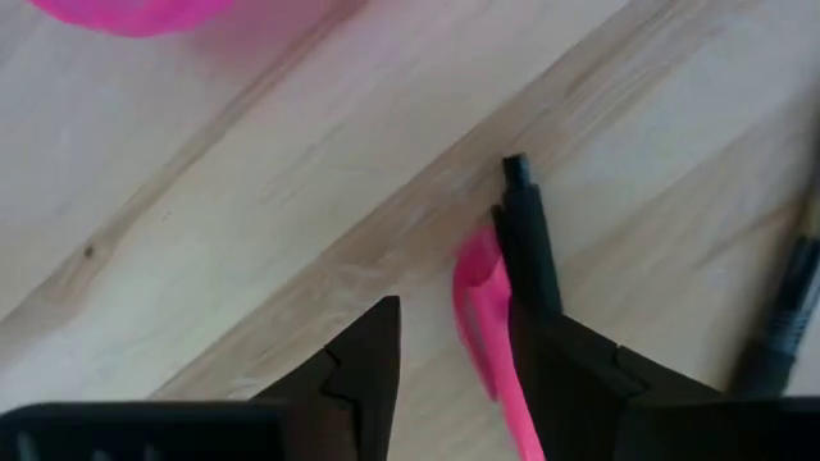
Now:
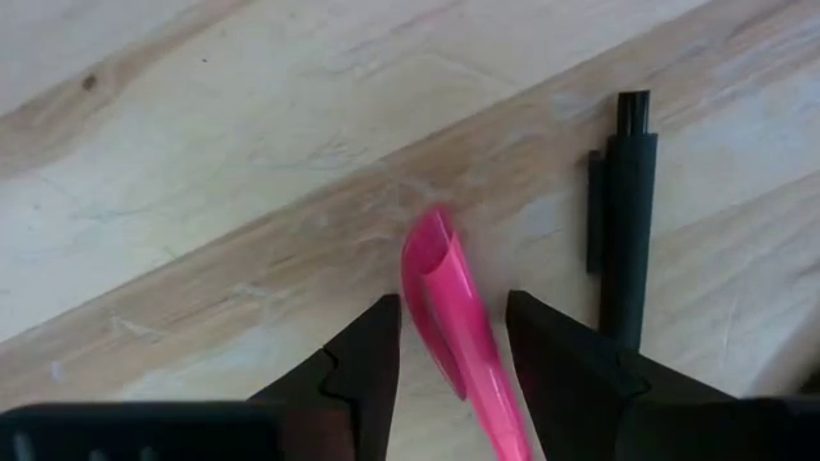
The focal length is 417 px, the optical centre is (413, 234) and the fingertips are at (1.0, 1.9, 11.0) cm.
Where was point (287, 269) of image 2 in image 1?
[270, 358]
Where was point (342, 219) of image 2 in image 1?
[302, 310]
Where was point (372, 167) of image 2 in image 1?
[312, 264]
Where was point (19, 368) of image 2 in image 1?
out of view
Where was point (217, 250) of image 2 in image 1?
[212, 356]
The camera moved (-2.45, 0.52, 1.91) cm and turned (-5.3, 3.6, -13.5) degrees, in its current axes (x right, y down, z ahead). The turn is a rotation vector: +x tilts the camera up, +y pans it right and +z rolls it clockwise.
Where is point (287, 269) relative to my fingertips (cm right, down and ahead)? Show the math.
In image 1: (270, 358)
Lens distortion: small
With the camera's turn undone = (270, 358) rotated by (5.3, -3.6, 13.5) degrees = (222, 280)
Parallax in x = 222 - 287 = -65 px
Pixels from centre = 222 - 413 = -191 px
Depth = (focal length * move right - pixels from centre * move ahead) / parallax = (417 * (-2.45) - (-191) * 1.91) / (-65) = (-1021.65 - (-364.81)) / (-65) = -656.84 / (-65) = 10.1 cm
Right of the camera = (x - centre x) * depth / focal length = (287 - 413) * 10.1 / 417 = -3.1 cm
Down from the camera = (y - centre y) * depth / focal length = (269 - 234) * 10.1 / 417 = 0.8 cm
From the fingertips = (right, down, depth) - fingertips = (-3.1, 0.8, 10.1) - (1.0, 1.9, 11.0) = (-4.1, -1.1, -0.9) cm
Between the fingers? maybe
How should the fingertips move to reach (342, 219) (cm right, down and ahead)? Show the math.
In image 1: (302, 310)
Lens distortion: small
With the camera's turn undone = (302, 310) rotated by (5.3, -3.6, 13.5) degrees = (264, 241)
Parallax in x = 264 - 342 = -78 px
Pixels from centre = 264 - 413 = -149 px
Depth = (focal length * move right - pixels from centre * move ahead) / parallax = (417 * (-2.45) - (-149) * 1.91) / (-78) = (-1021.65 - (-284.59)) / (-78) = -737.06 / (-78) = 9.4 cm
Right of the camera = (x - centre x) * depth / focal length = (342 - 413) * 9.4 / 417 = -1.6 cm
Down from the camera = (y - centre y) * depth / focal length = (219 - 234) * 9.4 / 417 = -0.3 cm
From the fingertips = (right, down, depth) - fingertips = (-1.6, -0.3, 9.4) - (1.0, 1.9, 11.0) = (-2.6, -2.2, -1.6) cm
Between the fingers? no
